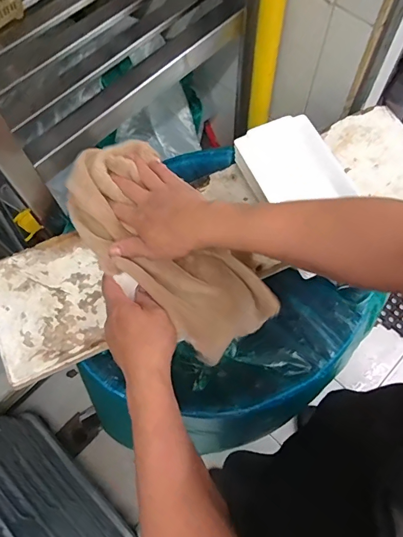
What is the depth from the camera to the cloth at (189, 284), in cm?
53.1
